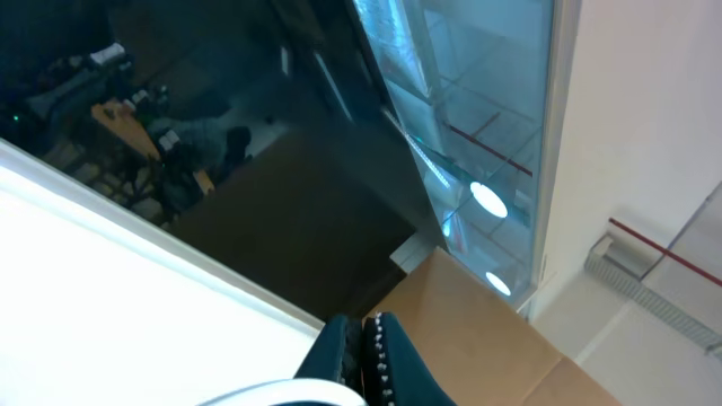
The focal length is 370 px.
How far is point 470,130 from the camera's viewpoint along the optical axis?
140.7 cm

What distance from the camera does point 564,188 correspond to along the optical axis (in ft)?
4.777

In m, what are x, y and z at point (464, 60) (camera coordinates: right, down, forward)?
(0.313, -0.445, 1.135)

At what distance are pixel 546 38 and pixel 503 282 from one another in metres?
2.023

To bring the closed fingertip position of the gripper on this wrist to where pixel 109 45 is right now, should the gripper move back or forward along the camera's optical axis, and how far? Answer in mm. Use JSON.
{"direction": "forward", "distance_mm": 313}

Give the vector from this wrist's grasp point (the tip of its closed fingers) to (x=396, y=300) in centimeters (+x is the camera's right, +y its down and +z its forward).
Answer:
(9.2, 23.4, 91.6)

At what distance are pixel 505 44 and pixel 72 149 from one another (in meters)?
0.992

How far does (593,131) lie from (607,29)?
1.462 ft

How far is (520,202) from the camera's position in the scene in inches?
62.08

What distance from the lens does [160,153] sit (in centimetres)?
50.7

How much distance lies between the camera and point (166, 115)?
1.597ft

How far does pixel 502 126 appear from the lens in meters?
1.274

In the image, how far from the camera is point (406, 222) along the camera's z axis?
40.26 inches

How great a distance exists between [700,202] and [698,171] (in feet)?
1.175

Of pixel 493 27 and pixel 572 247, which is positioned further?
pixel 572 247

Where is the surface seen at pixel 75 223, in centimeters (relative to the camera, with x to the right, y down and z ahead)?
(-33.5, 2.4, 42.1)

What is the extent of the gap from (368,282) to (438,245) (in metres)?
0.252

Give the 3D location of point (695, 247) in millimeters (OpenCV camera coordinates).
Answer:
(2218, 295, 2423)

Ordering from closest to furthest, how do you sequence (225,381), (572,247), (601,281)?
(225,381)
(572,247)
(601,281)

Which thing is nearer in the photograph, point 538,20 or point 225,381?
point 225,381

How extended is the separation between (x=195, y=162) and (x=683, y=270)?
327.8 centimetres

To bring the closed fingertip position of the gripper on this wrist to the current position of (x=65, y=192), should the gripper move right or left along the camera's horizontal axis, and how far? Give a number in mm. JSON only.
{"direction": "left", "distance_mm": 335}

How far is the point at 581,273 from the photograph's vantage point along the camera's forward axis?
295.2 cm

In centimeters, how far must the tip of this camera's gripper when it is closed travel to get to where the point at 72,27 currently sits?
47.3

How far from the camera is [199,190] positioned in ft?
1.884

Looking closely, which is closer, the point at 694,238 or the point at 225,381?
the point at 225,381

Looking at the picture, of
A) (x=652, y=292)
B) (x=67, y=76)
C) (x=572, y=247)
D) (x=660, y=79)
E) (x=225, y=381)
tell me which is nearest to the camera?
(x=67, y=76)
